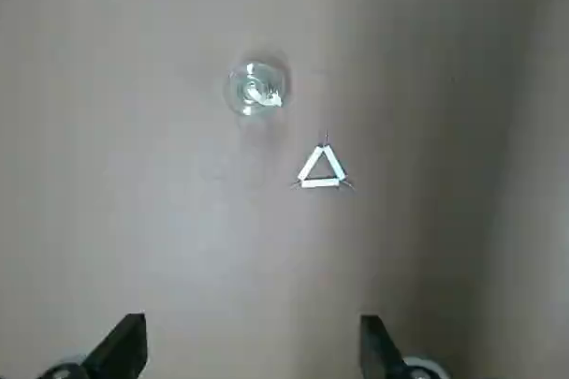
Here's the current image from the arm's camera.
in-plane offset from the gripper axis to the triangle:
right 8 cm, then up 8 cm
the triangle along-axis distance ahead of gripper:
40 cm
